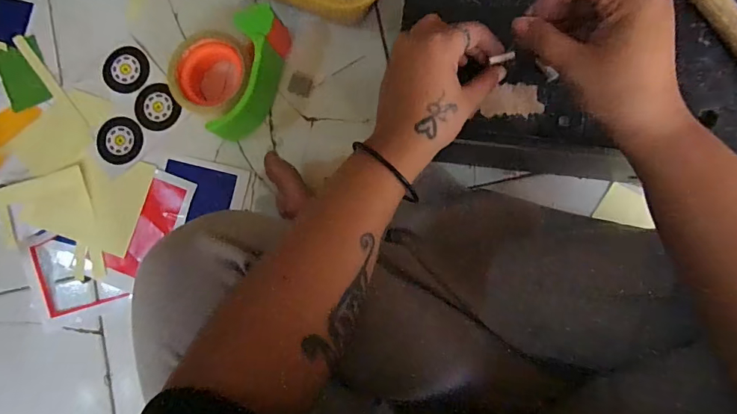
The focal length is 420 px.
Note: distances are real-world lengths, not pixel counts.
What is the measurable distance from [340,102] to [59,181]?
358 mm

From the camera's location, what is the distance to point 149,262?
0.328 m

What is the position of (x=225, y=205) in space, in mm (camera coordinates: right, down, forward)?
(-168, -1, 499)

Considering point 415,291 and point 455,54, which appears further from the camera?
point 415,291

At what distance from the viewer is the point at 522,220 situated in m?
0.416

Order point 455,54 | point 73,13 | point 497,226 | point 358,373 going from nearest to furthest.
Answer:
point 455,54 < point 358,373 < point 497,226 < point 73,13

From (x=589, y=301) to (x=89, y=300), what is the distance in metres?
0.540

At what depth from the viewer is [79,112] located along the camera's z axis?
52.6 centimetres

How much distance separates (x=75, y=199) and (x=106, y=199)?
0.040m

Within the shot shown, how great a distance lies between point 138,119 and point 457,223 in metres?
0.398

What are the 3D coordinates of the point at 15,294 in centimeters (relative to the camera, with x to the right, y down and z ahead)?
(-44.4, 10.9, 53.3)

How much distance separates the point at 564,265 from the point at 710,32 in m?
0.214

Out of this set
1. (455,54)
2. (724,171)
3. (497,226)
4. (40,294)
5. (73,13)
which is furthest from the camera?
(73,13)

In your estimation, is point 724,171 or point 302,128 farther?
point 302,128

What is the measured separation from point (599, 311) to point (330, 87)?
0.358m

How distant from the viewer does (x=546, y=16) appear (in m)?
0.274

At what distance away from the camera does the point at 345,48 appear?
513 millimetres

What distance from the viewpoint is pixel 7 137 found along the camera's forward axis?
52.1cm

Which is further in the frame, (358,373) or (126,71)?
(126,71)

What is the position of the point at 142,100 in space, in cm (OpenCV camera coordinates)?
(-27.6, -13.0, 51.8)

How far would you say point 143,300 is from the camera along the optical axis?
321 mm

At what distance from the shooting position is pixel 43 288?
0.500 meters

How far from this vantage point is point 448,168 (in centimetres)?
48.2
